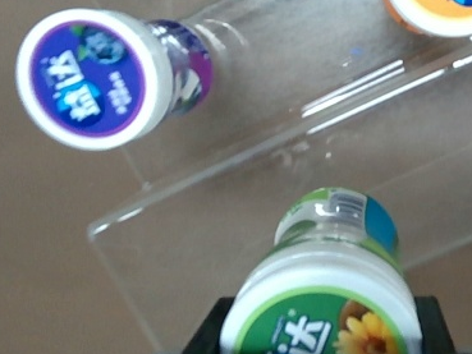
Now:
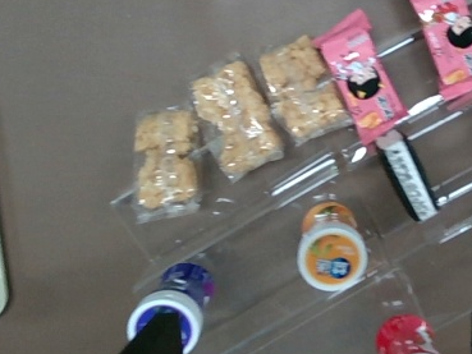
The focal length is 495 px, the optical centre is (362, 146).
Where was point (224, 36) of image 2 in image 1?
out of view
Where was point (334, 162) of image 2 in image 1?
out of view
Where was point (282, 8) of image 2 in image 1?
out of view
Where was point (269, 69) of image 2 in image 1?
out of view
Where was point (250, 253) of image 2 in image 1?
[282, 71]
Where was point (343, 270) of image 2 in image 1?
out of view
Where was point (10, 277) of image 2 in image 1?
out of view
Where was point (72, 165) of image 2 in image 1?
out of view
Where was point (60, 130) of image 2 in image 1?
out of view
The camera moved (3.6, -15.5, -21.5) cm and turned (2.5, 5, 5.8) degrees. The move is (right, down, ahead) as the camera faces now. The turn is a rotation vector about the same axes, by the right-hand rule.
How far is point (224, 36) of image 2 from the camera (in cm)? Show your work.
In image 1: out of view, so can't triangulate
Depth ≈ 53.0 cm
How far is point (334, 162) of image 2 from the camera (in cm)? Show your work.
In image 1: out of view, so can't triangulate
Depth ≈ 55.1 cm
